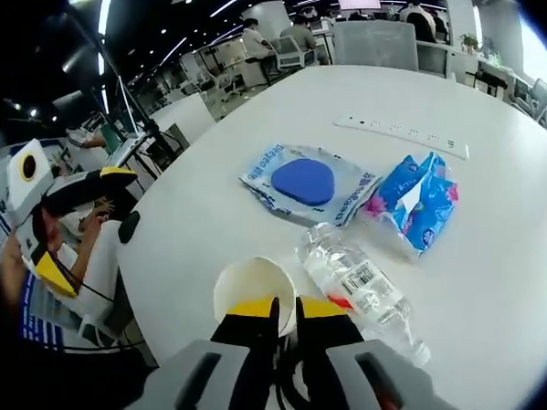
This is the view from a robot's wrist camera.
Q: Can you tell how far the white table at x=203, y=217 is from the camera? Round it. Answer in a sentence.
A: That's 14 inches.
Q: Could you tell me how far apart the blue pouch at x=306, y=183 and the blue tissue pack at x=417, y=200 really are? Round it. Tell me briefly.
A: Close to 7 inches.
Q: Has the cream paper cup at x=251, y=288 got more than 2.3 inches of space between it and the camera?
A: Yep.
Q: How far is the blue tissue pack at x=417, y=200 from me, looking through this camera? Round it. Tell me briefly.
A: 7 inches or so.
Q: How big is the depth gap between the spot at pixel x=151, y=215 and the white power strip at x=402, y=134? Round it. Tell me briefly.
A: by 5 inches
